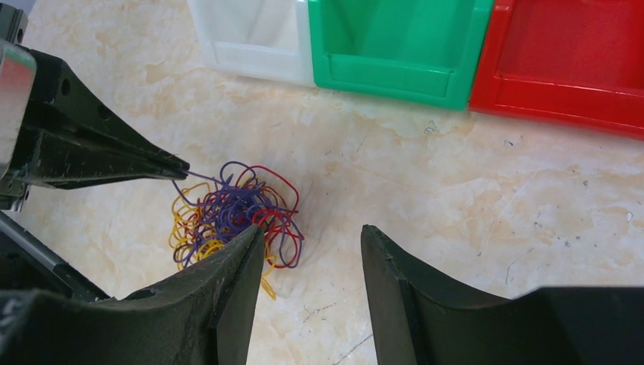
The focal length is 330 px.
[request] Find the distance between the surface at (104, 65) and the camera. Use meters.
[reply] It's 0.427 m away.
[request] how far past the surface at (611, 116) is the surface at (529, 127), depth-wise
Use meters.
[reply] It's 0.046 m farther away.
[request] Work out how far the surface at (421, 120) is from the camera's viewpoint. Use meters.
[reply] 0.268 m from the camera.
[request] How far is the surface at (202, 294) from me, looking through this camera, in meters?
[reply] About 0.073 m.
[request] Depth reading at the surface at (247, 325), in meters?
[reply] 0.115 m or so.
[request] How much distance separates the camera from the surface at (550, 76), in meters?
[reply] About 0.239 m from the camera.
